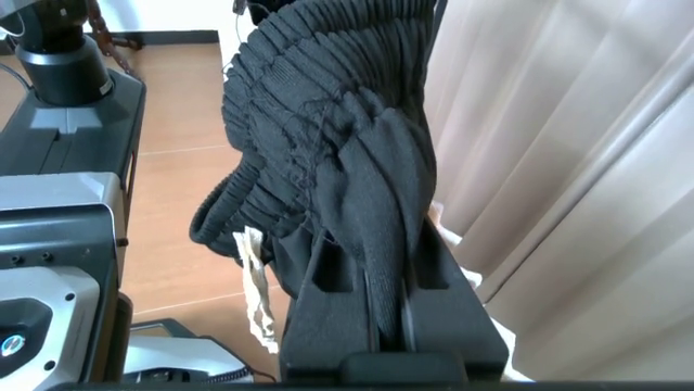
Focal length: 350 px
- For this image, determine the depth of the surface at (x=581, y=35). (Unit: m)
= 0.826
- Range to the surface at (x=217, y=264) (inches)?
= 50.4
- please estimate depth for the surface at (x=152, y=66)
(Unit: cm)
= 204.9
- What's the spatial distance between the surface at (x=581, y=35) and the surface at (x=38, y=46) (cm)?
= 104.5
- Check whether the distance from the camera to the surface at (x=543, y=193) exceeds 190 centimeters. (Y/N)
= N.
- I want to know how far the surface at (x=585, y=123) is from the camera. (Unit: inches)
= 33.7
